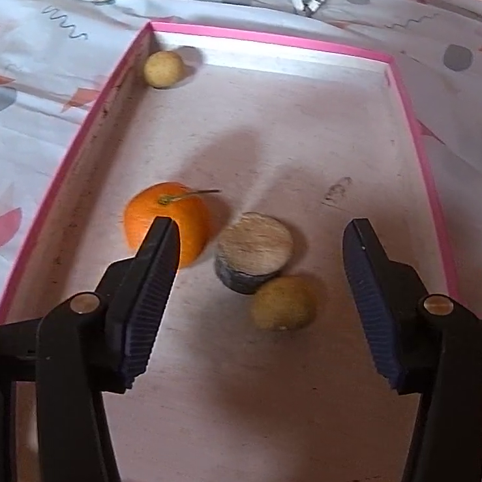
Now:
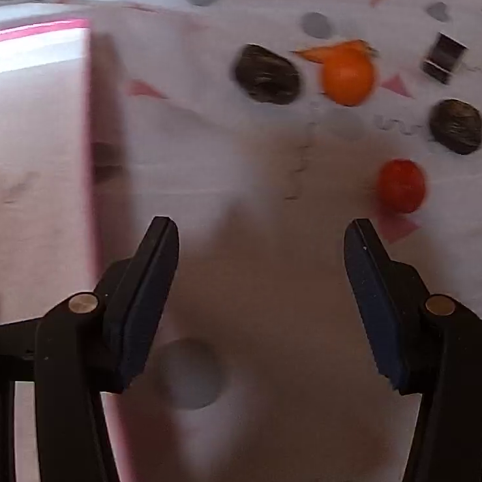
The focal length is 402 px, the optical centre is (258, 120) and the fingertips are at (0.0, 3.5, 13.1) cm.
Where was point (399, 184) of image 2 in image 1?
out of view
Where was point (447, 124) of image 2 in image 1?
out of view
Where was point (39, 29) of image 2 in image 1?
[340, 49]
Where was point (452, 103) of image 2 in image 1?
out of view
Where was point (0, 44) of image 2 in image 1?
[297, 50]
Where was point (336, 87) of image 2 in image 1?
out of view
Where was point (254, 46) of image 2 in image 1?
out of view
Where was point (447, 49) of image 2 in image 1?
out of view
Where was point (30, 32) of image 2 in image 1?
[331, 49]
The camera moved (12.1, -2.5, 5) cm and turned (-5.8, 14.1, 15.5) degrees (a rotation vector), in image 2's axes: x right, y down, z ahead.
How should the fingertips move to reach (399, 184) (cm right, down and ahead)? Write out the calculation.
In image 1: out of view, so can't triangulate
Estimated depth ≈ 20.1 cm
Right of the camera ≈ 7.4 cm
Down from the camera ≈ 3.4 cm
From the fingertips = (right, down, depth) − fingertips = (7.4, 3.4, 20.1) − (0.0, 3.5, 13.1) = (7.4, -0.1, 7.0) cm
Between the fingers? no
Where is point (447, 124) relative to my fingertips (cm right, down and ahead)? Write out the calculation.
In image 1: out of view, so can't triangulate
Estimated depth ≈ 24.4 cm
Right of the camera ≈ 12.4 cm
Down from the camera ≈ 0.3 cm
From the fingertips = (right, down, depth) − fingertips = (12.4, 0.3, 24.4) − (0.0, 3.5, 13.1) = (12.4, -3.2, 11.3) cm
Between the fingers? no
